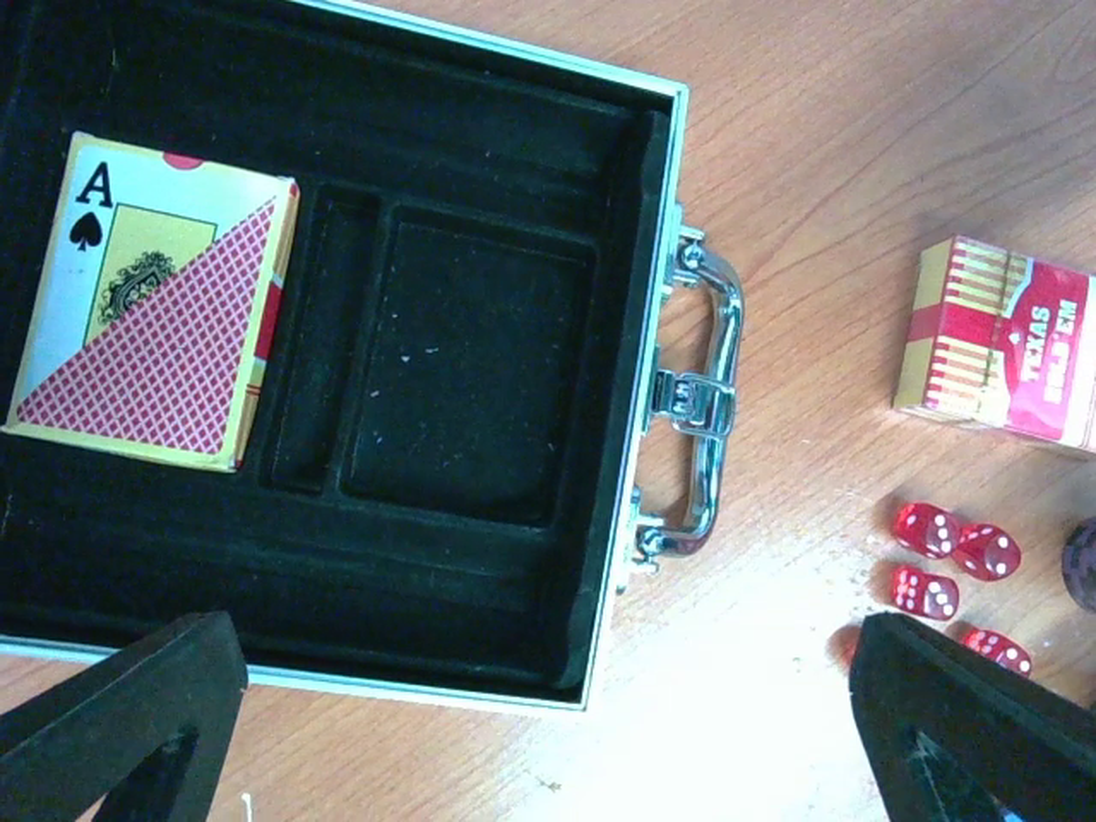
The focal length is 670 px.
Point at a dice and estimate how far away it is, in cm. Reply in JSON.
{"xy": [927, 530], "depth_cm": 23.9}
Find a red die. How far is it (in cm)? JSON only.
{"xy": [927, 595], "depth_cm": 23.6}
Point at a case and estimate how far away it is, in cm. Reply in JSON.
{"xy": [428, 530], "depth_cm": 21.2}
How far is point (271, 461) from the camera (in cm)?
20.6
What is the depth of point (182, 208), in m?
0.196
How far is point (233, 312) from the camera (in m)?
0.196
